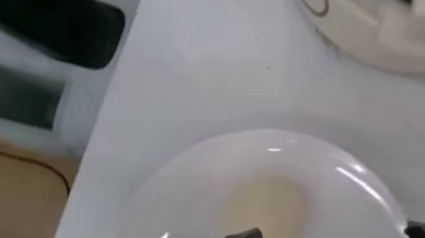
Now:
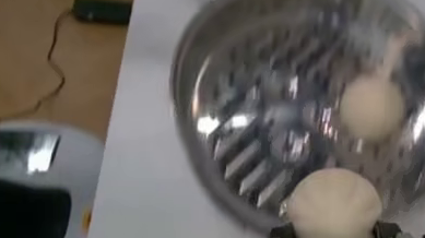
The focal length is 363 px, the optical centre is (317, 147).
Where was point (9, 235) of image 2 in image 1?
[62, 32]
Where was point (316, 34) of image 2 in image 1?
out of view
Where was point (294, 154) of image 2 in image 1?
out of view
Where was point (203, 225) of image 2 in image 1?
[275, 12]
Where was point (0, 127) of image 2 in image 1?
out of view
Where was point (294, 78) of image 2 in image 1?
out of view
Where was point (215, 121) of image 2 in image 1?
out of view
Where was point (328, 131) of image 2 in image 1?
out of view
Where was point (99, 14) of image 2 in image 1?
out of view
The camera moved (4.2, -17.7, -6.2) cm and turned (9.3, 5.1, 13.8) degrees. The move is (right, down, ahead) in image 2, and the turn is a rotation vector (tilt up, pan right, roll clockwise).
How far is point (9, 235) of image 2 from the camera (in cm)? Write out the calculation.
In image 1: (62, 32)
Lens distortion: small
Without the rotation = (62, 32) rotated by (-9.3, -5.1, -13.8) degrees = (3, 158)
Shift in y = 158 - 235 = -77 px
Pixels from centre = 158 - 147 = 11 px
Depth = (focal length * move down - pixels from centre * move ahead) / shift = (363 * (-17.7) - 11 * (-6.2)) / (-77) = (-6425.1 - (-68.2)) / (-77) = -6356.9 / (-77) = 82.6 cm
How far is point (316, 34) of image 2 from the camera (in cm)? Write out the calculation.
In image 1: out of view, so can't triangulate
Depth by eye: about 46.3 cm
